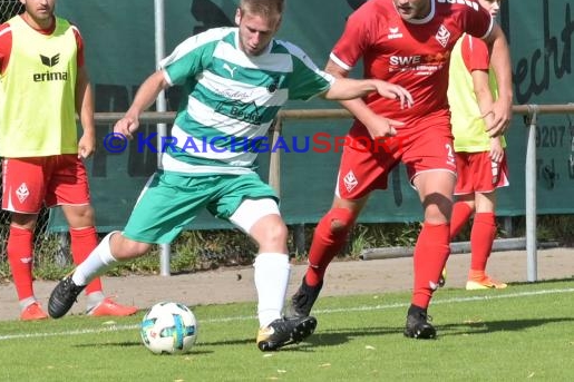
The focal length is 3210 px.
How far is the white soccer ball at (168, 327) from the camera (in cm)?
1585.2
